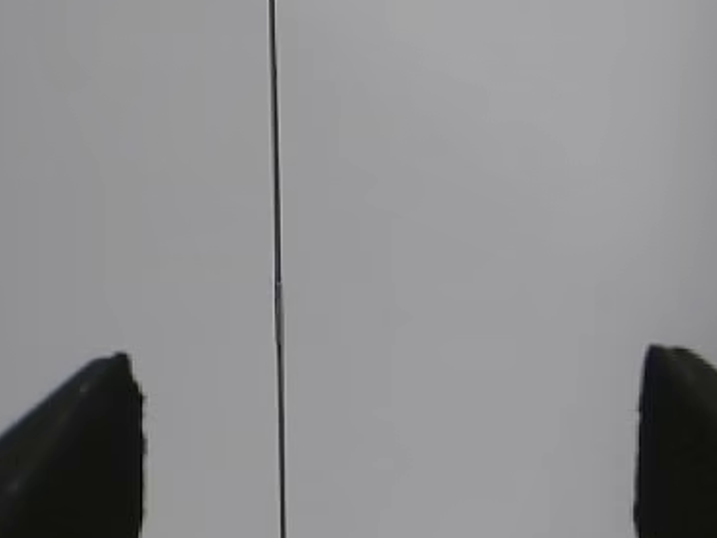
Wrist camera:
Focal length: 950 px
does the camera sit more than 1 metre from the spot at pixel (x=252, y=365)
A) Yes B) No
B)
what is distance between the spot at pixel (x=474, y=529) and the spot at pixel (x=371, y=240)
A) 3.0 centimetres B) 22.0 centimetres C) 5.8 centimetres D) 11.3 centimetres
B)
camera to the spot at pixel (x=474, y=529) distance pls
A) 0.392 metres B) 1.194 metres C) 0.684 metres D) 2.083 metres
C)
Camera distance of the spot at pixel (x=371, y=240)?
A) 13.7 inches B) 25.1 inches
B)
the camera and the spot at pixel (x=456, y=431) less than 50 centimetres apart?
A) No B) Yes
A)
